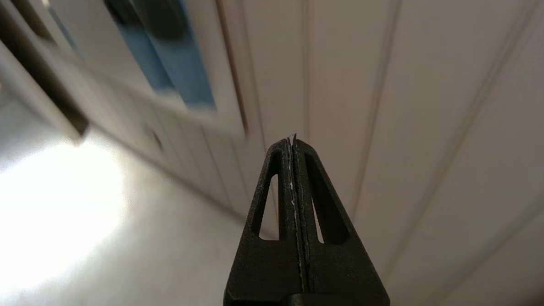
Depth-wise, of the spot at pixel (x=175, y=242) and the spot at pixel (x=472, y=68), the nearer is the spot at pixel (x=472, y=68).
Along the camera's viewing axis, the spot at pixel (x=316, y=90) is eighteen inches out.
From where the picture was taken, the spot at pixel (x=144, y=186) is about fifty-three inches away.
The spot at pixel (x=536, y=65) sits eleven inches from the camera.
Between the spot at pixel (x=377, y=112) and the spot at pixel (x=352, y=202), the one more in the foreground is the spot at pixel (x=377, y=112).
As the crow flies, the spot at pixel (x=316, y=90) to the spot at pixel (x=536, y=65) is ten inches.
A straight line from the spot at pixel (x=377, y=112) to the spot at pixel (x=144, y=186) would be forty-seven inches long.
